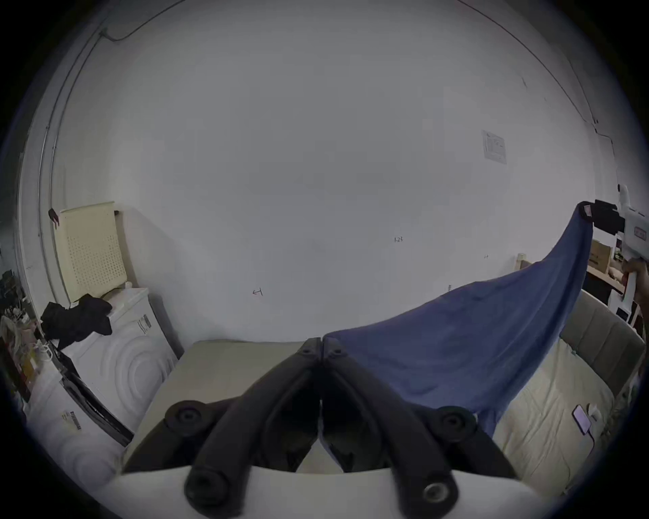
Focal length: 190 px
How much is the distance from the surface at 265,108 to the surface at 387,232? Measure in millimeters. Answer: 731 mm
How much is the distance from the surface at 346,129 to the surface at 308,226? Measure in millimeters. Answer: 427 mm
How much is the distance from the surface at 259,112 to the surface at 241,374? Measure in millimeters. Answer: 1075 mm
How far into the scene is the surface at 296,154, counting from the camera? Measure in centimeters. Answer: 66.5 cm
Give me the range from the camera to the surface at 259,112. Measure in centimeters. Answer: 59.4 cm
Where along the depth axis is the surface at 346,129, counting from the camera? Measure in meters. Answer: 0.641 m
